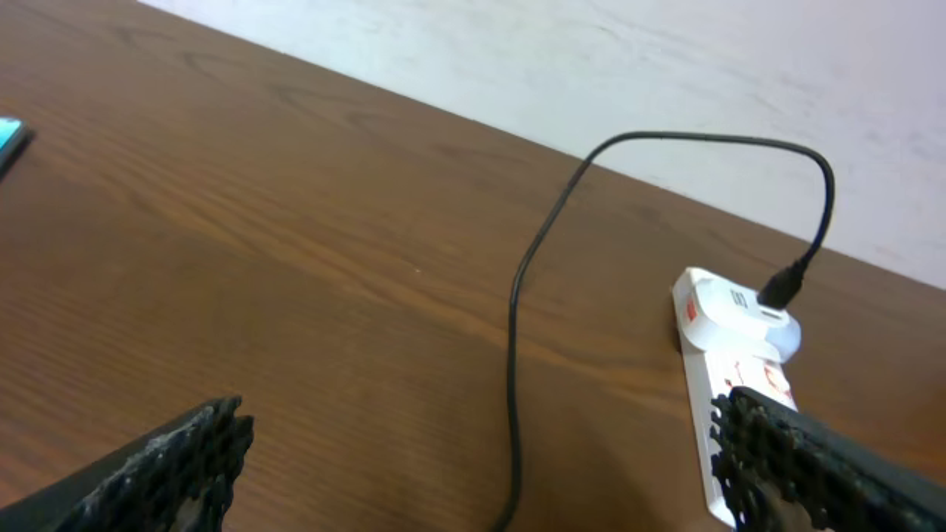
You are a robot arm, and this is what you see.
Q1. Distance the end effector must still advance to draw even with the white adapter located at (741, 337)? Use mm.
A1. ~186 millimetres

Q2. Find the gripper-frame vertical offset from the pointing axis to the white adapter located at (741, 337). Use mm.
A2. down: 98 millimetres

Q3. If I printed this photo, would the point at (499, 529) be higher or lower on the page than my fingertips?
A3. lower

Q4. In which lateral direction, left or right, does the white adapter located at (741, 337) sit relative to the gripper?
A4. right

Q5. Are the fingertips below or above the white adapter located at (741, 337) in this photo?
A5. below

